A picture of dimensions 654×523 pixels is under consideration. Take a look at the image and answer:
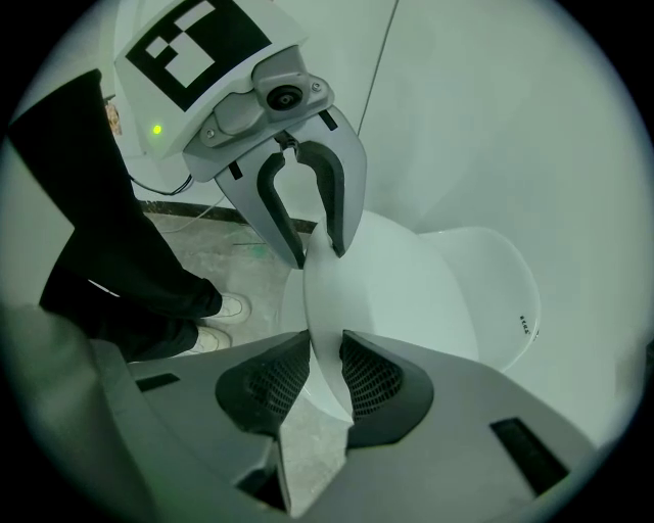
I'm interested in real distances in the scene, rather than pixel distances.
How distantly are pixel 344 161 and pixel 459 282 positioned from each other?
434mm

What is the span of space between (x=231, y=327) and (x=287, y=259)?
0.56m

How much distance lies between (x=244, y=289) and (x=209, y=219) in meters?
0.41

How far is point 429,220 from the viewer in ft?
2.67

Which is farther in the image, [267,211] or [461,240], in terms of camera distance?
[461,240]

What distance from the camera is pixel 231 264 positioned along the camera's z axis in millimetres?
603

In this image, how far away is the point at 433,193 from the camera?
67.6 centimetres

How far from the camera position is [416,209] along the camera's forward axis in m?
0.78

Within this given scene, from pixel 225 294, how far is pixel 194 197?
1.535 ft

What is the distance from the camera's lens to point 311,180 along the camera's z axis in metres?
0.59

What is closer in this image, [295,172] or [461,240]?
[461,240]

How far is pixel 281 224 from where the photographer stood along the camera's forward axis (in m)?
0.11

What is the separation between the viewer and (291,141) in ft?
0.30

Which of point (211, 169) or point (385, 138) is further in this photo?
point (385, 138)

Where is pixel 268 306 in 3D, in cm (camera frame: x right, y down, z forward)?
(-23.5, 19.8, 58.6)

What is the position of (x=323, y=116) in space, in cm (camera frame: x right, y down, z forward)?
(-0.2, -9.2, 8.0)

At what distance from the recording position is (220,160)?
76mm

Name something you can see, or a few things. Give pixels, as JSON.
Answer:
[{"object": "seat", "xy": [496, 277]}]
